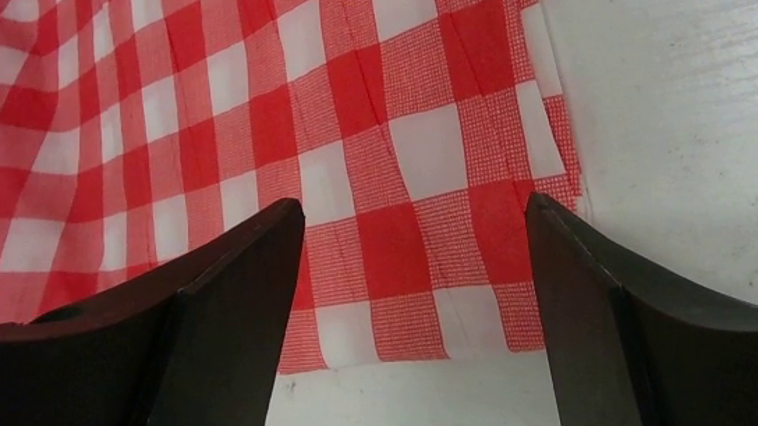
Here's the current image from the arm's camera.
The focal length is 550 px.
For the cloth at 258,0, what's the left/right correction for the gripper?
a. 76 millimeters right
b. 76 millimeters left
b
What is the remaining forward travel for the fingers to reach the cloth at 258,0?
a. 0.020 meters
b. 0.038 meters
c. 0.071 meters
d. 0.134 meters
d
